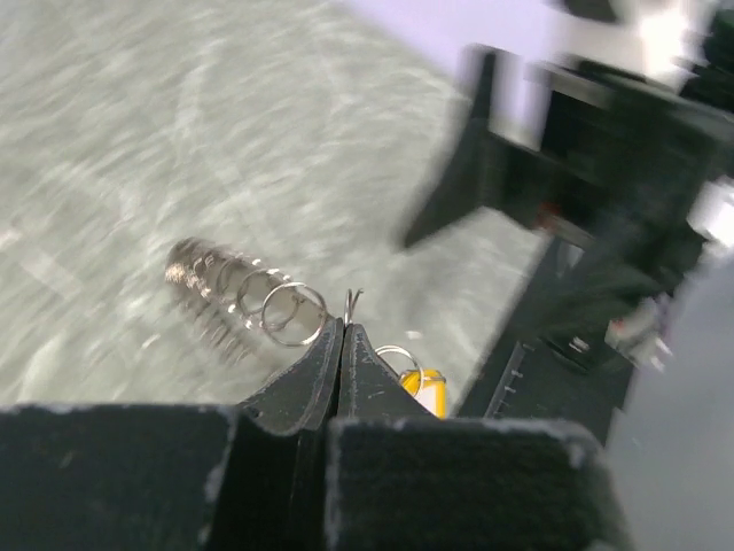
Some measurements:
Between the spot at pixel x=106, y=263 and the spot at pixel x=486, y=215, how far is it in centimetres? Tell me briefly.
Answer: approx 43.1 centimetres
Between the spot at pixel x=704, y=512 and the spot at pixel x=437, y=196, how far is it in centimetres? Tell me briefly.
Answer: approx 44.2 centimetres
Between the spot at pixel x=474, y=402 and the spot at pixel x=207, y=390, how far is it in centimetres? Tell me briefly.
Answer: approx 24.8 centimetres
